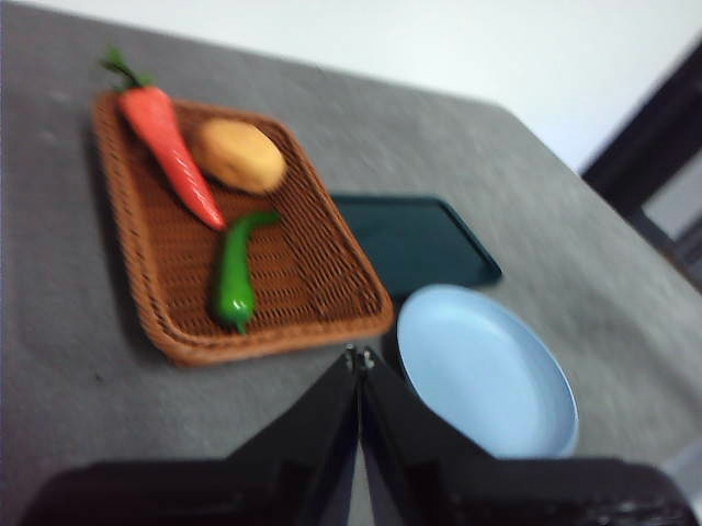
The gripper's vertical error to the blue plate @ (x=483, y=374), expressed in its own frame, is 20.9 cm down.
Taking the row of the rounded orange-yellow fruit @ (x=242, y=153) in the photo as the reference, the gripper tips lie below it.
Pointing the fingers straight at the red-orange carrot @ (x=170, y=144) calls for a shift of 16.4 cm to the left and 1.7 cm up.
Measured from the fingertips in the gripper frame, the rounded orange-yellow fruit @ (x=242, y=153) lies 11.0 cm to the left, 0.4 cm up and 36.9 cm forward.
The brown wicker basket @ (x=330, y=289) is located 32.3 cm from the end effector's fingertips.
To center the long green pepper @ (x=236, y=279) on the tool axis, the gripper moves 9.6 cm to the left and 7.5 cm down.
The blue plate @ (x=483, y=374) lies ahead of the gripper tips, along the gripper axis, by 32.7 cm.
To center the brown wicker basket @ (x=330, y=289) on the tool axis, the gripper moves 2.7 cm to the left and 10.6 cm down.
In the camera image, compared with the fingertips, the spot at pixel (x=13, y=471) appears lower.
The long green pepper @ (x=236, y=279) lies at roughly 38.5 cm from the camera.
